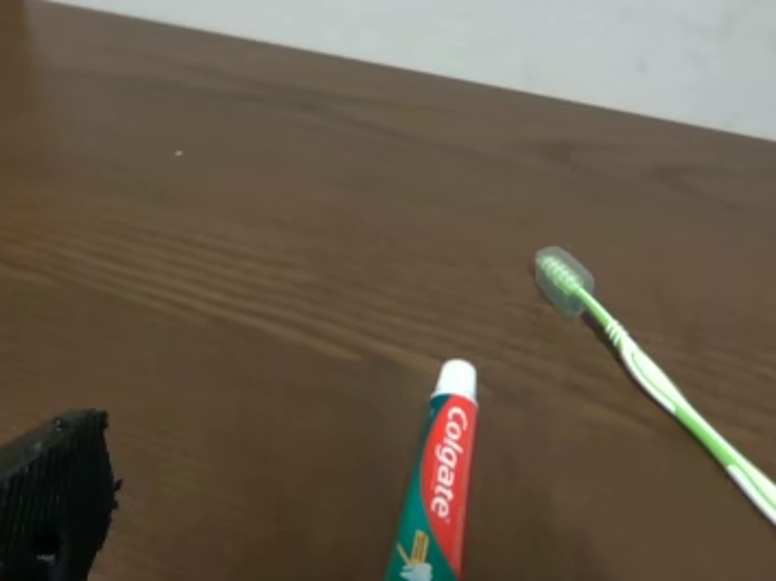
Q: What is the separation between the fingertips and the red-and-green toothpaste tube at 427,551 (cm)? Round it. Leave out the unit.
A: 16
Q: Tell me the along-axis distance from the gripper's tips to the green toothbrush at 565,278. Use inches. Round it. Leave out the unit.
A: 9
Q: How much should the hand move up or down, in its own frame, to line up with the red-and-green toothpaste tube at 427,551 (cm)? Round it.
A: 14 down
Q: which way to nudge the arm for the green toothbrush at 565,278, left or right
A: right
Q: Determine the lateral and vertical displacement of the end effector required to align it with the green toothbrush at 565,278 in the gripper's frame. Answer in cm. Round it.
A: 7 right, 13 down
